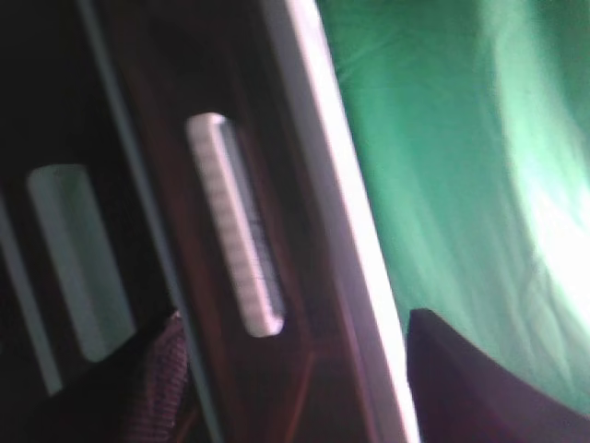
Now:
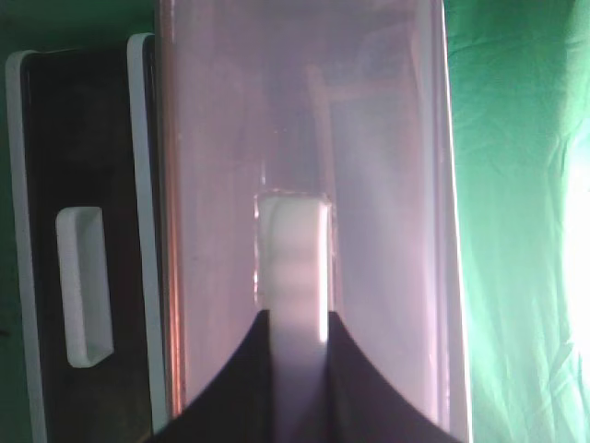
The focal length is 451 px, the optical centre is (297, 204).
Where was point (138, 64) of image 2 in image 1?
out of view
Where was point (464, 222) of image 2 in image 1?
[398, 154]
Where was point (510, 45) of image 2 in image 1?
out of view
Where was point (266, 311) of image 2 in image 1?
on the gripper
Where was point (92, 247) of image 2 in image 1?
out of view
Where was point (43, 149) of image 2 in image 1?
out of view
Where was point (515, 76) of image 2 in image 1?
out of view
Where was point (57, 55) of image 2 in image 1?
out of view
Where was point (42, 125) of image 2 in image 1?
out of view
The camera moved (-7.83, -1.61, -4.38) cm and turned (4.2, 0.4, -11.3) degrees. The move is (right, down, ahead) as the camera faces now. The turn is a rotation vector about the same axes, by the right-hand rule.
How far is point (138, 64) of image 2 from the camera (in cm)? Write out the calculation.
In image 1: out of view, so can't triangulate
Depth ≈ 32.4 cm
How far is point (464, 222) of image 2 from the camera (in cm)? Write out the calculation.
In image 1: (398, 154)
Lens distortion: small
With the camera's turn undone = (398, 154) rotated by (-4.2, -0.4, 11.3) degrees = (399, 207)
Parallax in x = 399 - 464 = -65 px
Pixels from centre = 399 - 297 = 102 px
Depth = (focal length · move right - pixels from centre · move ahead) / parallax = (451 · (-7.83) - 102 · (-4.38)) / (-65) = (-3531.33 - (-446.76)) / (-65) = -3084.57 / (-65) = 47.5 cm
